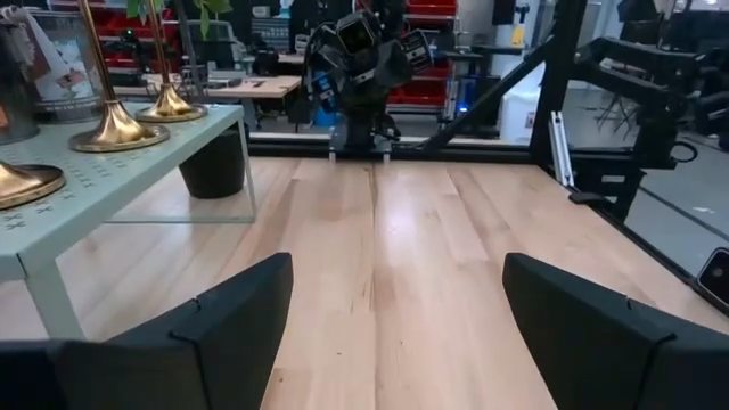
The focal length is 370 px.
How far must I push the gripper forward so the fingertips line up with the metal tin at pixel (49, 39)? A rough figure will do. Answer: The forward distance from the fingertips along the approach axis to the metal tin at pixel (49, 39) is 24 cm.
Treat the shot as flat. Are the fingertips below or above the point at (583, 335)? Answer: In the shot, the fingertips are above the point at (583, 335).
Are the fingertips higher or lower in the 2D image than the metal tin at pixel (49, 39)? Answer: In the 2D image, the fingertips appear lower than the metal tin at pixel (49, 39).
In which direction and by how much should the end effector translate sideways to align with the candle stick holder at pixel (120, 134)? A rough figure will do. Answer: The left/right gap between the gripper fingers and the candle stick holder at pixel (120, 134) measures 19 cm to the left.
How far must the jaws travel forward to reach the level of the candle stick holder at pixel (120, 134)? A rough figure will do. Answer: Ignoring sideways offset, the candle stick holder at pixel (120, 134) is ahead of the fingertips along the gripper's axis by 17 cm.
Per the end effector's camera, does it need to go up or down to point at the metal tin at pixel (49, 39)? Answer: From the wrist cam's viewpoint, getting the tool on the metal tin at pixel (49, 39) means going up.
